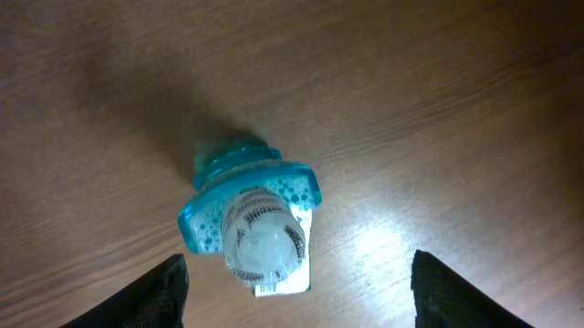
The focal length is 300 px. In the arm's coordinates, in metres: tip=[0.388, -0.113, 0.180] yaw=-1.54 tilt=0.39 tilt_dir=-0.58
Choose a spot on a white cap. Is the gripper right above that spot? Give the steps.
White cap: pixel (258, 239)
Where the gripper would land: (280, 255)
Error right in the image ≈ -0.008 m
Error up in the image ≈ 0.006 m
Image right, in the arm's axes = (cos(yaw), sin(yaw)) = (cos(-1.54), sin(-1.54)) = (0.031, -1.000)
Image up, in the arm's axes = (-sin(yaw), cos(yaw)) = (1.000, 0.031)
Move = error right · image right + error up · image up = -0.008 · (0.031, -1.000) + 0.006 · (1.000, 0.031) = (0.006, 0.008) m
New position = tip + move = (0.388, -0.113) + (0.006, 0.008) = (0.394, -0.105) m
Length of the move = √(0.006² + 0.008²) = 0.010 m
Lined up (within 0.02 m)? 0.010 < 0.02, so yes
